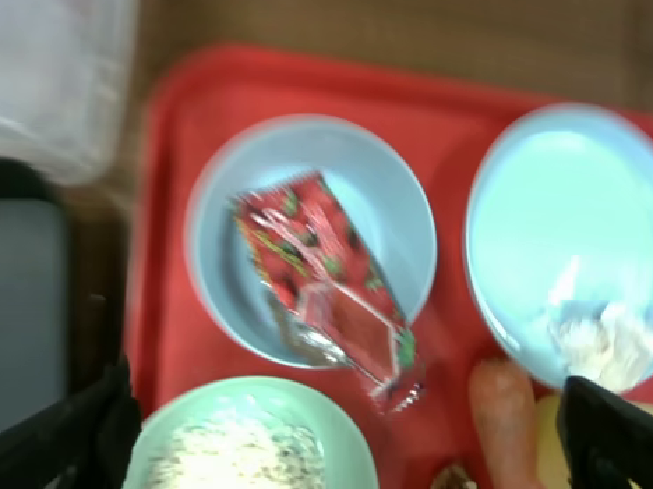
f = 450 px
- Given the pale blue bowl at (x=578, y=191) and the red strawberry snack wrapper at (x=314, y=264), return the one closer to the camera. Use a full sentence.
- Between the pale blue bowl at (x=578, y=191) and the red strawberry snack wrapper at (x=314, y=264), the one more in the foreground is the red strawberry snack wrapper.
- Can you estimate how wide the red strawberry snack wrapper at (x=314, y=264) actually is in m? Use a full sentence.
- A grasp on the red strawberry snack wrapper at (x=314, y=264) requires a jaw opening of about 0.049 m.
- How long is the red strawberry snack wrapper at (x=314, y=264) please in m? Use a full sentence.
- The length of the red strawberry snack wrapper at (x=314, y=264) is about 0.135 m.
